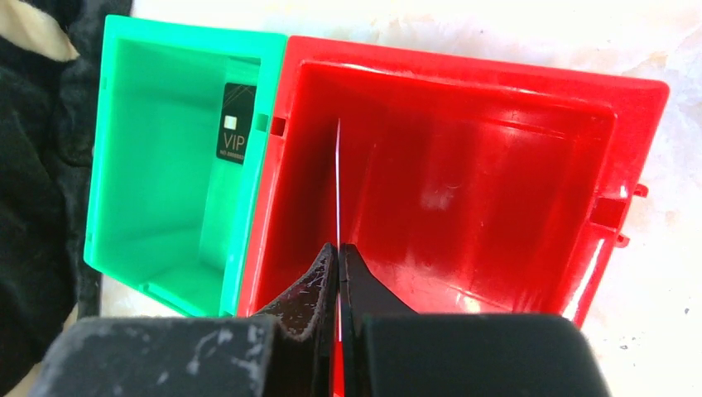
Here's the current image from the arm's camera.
Operator: For the spot at pixel (528, 18) and the spot at pixel (77, 187), which is farther from the camera?
Robot: spot at pixel (77, 187)
Operator: For the spot at pixel (487, 64) and the spot at pixel (65, 55), which is farther from the camera?
Robot: spot at pixel (65, 55)
Operator: For the spot at pixel (633, 223) and the spot at pixel (51, 214), which is farther from the camera?
Robot: spot at pixel (51, 214)
Operator: What's the camera depth reading for the spot at pixel (116, 141) (millimetres)? Leave out the unit.
Robot: 198
Operator: I want to know how far the spot at pixel (487, 64) is from the spot at pixel (77, 187). Use millimetres. Leave out the unit.
Robot: 362
Operator: Please give distance of the spot at pixel (116, 141) from the spot at pixel (65, 55). Use millimetres. Leave out the unit.
Robot: 173
